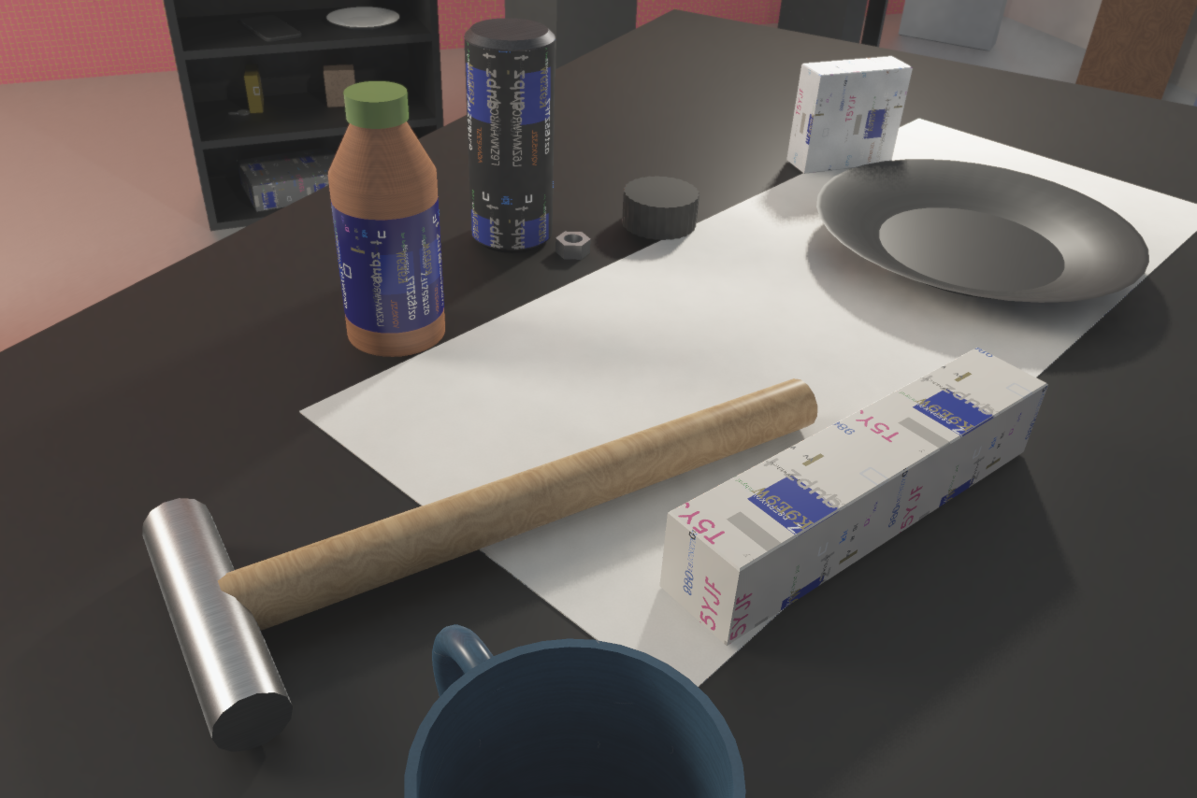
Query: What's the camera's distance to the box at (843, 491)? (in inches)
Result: 15.9 inches
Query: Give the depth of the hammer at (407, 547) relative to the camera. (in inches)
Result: 15.7 inches
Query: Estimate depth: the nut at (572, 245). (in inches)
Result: 25.1 inches
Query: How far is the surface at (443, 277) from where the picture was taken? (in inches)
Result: 24.3 inches
